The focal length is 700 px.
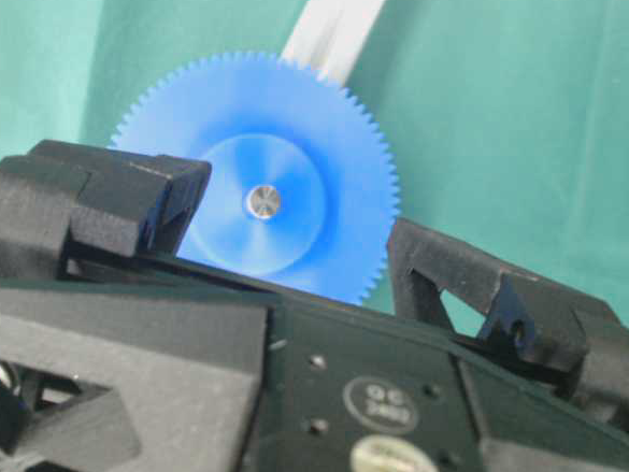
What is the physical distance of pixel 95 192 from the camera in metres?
0.121

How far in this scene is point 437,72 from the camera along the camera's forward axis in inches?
11.85

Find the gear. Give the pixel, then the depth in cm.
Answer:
(322, 136), 26.6 cm

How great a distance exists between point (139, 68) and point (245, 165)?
6.8 cm

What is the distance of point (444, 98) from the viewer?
0.991 ft

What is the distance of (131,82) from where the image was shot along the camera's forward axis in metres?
0.290

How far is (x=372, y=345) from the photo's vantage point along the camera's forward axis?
3.86 inches

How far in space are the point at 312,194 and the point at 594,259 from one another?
0.443 ft

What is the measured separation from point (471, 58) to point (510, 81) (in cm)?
2.0

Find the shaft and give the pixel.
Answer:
(262,201)

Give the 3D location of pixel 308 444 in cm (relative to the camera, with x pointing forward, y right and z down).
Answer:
(7.7, -0.1, 2.3)

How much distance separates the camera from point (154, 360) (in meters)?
0.089

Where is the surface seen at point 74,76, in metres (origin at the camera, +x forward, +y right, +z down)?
(0.288, -0.099, -0.066)

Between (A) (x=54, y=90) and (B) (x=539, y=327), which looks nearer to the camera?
(B) (x=539, y=327)

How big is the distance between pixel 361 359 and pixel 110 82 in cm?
22.9

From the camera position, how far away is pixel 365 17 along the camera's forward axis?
0.285 meters

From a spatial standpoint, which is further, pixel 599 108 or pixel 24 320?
pixel 599 108

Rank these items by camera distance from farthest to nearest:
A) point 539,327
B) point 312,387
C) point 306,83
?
1. point 306,83
2. point 539,327
3. point 312,387

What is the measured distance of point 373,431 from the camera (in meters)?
0.082
